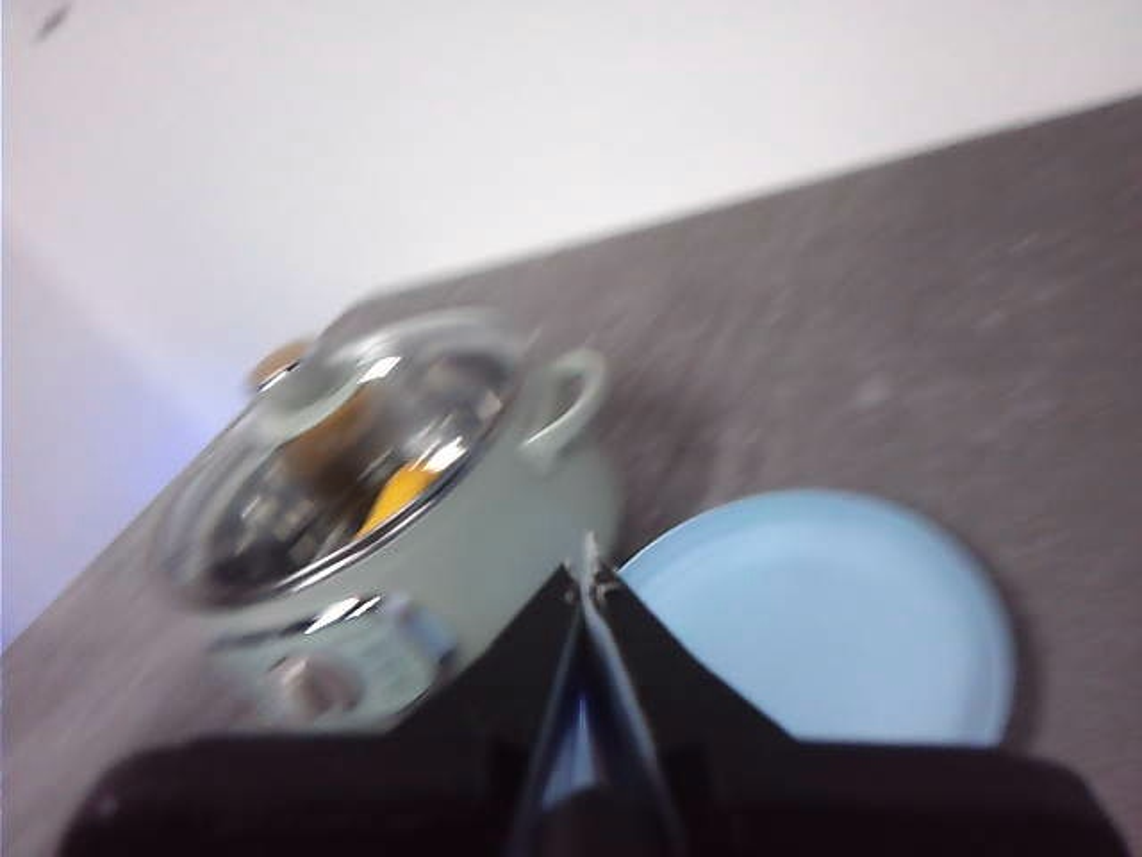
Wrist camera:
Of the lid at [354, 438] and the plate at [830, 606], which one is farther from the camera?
the lid

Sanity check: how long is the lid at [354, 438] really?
about 222 millimetres

